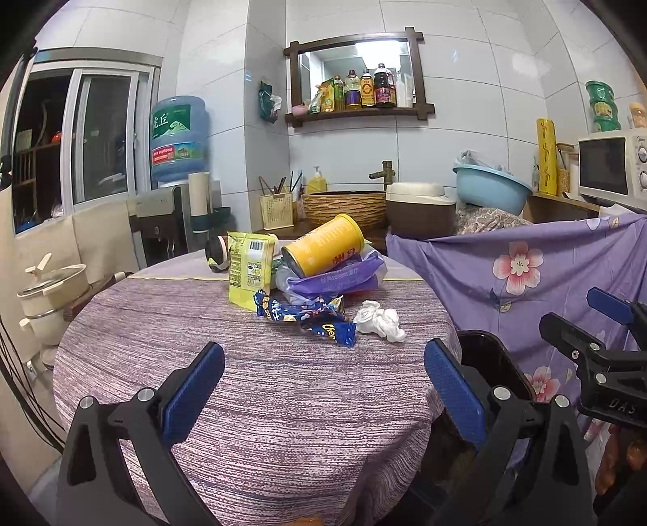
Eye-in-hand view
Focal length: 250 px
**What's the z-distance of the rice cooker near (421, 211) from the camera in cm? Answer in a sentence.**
Looking through the camera, the rice cooker near (421, 211) is about 71.1 cm away.

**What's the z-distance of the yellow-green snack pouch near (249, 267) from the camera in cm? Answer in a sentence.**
Looking through the camera, the yellow-green snack pouch near (249, 267) is about 38.9 cm away.

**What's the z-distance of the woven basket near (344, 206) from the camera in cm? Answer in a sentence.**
Looking through the camera, the woven basket near (344, 206) is about 85.0 cm away.

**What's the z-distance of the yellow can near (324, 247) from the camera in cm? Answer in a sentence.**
Looking through the camera, the yellow can near (324, 247) is about 35.4 cm away.

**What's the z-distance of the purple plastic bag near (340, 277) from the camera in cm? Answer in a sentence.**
Looking through the camera, the purple plastic bag near (340, 277) is about 35.2 cm away.

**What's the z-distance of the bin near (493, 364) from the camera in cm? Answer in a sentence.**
Looking through the camera, the bin near (493, 364) is about 47.8 cm away.

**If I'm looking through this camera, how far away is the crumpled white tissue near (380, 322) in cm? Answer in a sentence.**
The camera sees the crumpled white tissue near (380, 322) at a depth of 29.7 cm.

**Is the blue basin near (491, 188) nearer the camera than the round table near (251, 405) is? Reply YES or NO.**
NO

